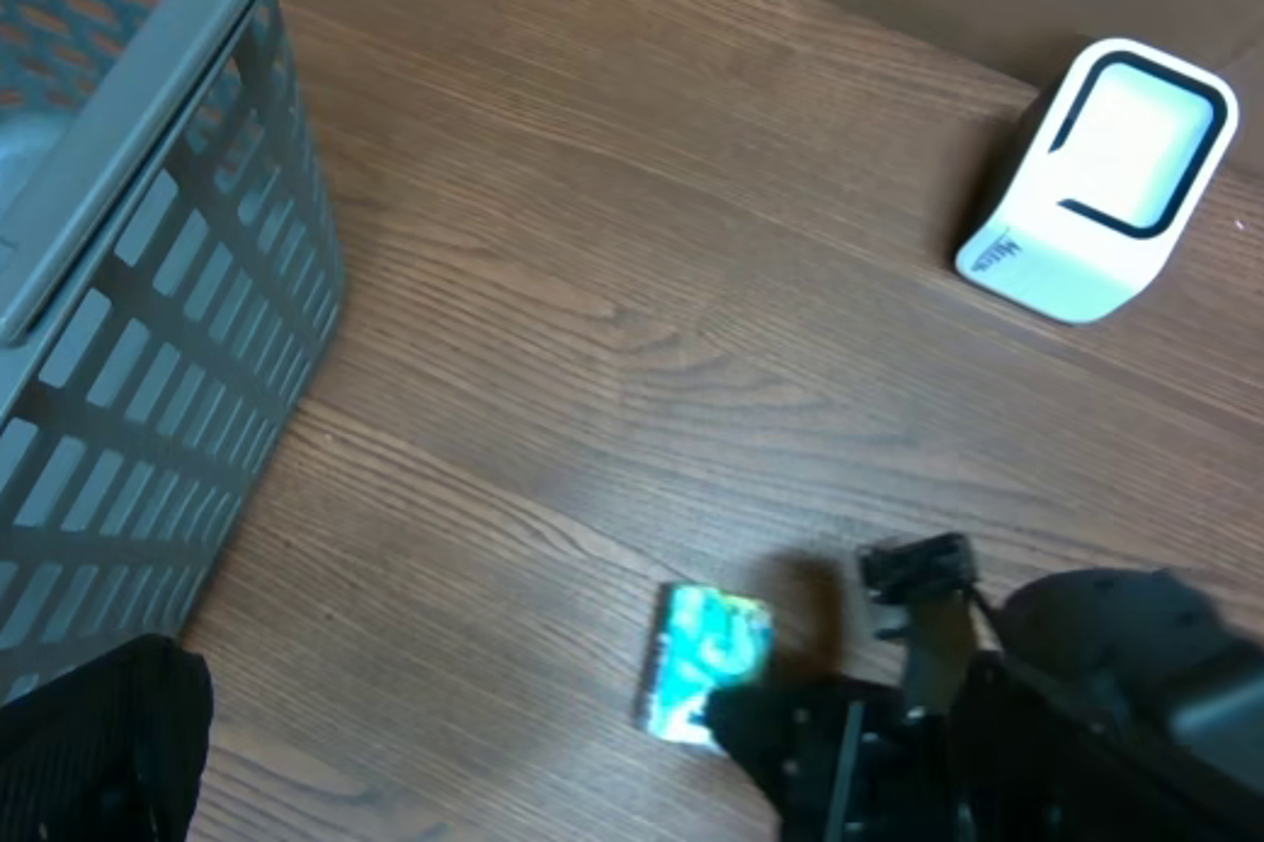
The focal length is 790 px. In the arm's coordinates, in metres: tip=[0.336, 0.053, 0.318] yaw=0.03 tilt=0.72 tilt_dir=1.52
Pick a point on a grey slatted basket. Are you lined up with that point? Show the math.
Grey slatted basket: at (71, 270)
Where the gripper would land, going straight down: (527, 634)
Offset right in the image ≈ -0.100 m
Offset up in the image ≈ 0.077 m
Image right, in the arm's axes = (cos(yaw), sin(yaw)) = (cos(0.03), sin(0.03)) = (1.000, 0.030)
Image up, in the arm's axes = (-sin(yaw), cos(yaw)) = (-0.030, 1.000)
Move = offset right × image right + offset up × image up = -0.100 × (1.000, 0.030) + 0.077 × (-0.030, 1.000) = (-0.102, 0.074) m
Goal = tip + move = (0.336, 0.053) + (-0.102, 0.074) = (0.234, 0.127) m
Distance to move = √((-0.102)² + 0.074²) = 0.126 m
Lined up (within 0.02 m)? 0.126 ≥ 0.02, so no
